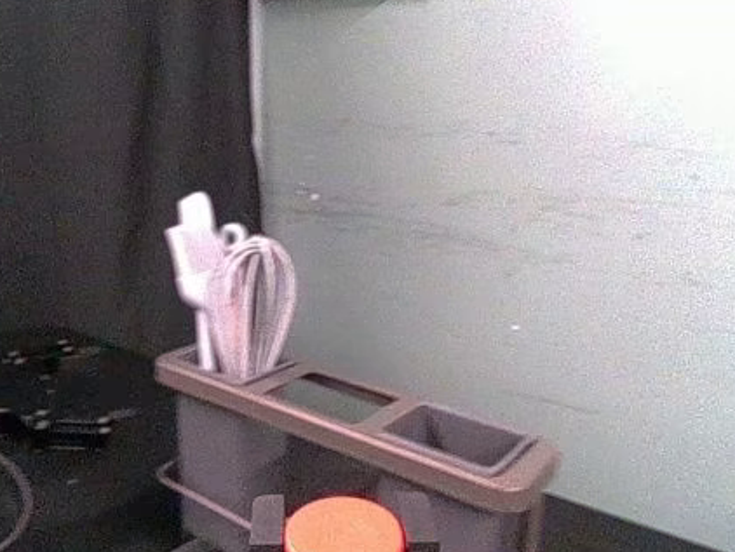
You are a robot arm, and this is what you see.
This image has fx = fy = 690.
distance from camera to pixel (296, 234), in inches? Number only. 40.6
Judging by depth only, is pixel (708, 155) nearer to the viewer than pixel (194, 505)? no
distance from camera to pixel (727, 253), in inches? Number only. 29.7
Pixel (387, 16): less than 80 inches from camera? yes
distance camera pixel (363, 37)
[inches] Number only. 35.9
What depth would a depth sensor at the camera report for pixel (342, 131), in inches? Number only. 37.7
